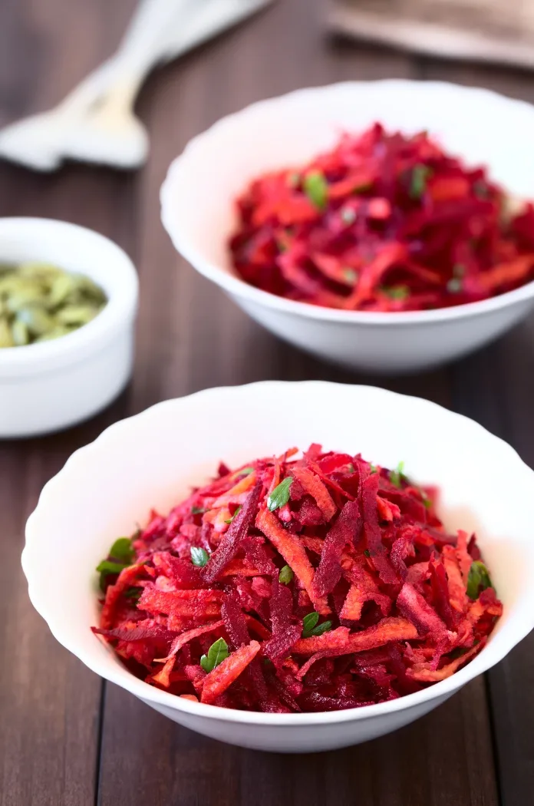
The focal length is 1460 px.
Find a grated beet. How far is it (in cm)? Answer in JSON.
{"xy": [298, 591], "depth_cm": 42.6}
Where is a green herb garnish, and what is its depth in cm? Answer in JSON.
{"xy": [116, 559], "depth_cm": 47.2}
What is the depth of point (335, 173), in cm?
59.9
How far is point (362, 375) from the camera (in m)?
0.585
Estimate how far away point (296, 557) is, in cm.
42.4
